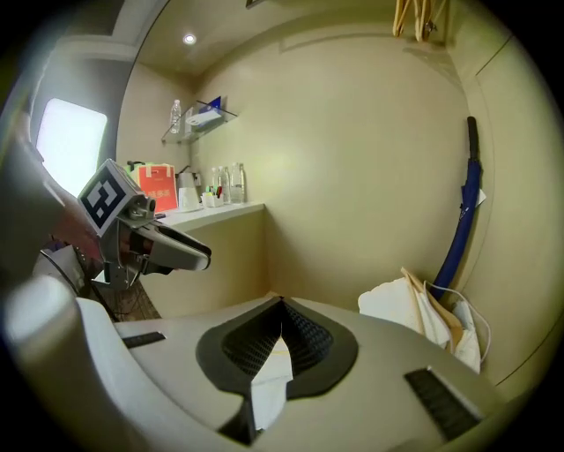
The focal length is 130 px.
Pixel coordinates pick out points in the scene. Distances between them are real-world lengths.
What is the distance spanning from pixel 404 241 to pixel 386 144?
0.36 m

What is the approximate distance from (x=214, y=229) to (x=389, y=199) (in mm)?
629

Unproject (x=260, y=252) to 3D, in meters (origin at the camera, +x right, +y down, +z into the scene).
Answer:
(-0.122, 0.131, 0.692)

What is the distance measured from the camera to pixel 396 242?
42.2cm

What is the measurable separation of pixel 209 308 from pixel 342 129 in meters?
0.85

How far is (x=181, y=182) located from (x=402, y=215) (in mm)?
1137

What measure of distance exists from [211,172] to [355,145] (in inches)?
32.97

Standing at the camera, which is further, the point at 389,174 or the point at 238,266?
the point at 238,266

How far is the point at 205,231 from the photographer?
39.6 centimetres

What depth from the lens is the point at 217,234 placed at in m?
0.44

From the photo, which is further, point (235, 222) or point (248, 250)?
point (248, 250)

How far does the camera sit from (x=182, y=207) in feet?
1.53

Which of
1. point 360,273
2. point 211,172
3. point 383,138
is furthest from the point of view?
point 211,172

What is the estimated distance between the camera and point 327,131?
434 millimetres

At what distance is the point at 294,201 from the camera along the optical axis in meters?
0.58

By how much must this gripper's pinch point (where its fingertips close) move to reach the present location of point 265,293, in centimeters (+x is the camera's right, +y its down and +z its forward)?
(-10.5, 36.3, 67.7)

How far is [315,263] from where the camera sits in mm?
615

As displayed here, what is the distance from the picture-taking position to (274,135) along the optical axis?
534mm

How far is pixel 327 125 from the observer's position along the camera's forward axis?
0.43 meters

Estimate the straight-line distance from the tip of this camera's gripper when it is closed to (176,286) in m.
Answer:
0.39

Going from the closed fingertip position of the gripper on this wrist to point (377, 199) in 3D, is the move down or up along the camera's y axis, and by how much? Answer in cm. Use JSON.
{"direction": "up", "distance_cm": 15.6}

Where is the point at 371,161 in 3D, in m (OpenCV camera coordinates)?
(0.314, -0.233, 0.397)

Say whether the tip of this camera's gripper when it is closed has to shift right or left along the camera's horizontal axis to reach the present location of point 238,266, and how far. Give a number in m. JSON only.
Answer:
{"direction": "left", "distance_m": 0.191}

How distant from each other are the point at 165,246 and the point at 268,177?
552 millimetres

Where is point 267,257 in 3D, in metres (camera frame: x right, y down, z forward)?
(-0.092, 0.173, 0.750)

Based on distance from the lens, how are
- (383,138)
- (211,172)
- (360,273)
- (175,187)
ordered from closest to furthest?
(383,138)
(360,273)
(175,187)
(211,172)

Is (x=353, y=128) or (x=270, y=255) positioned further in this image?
(x=270, y=255)
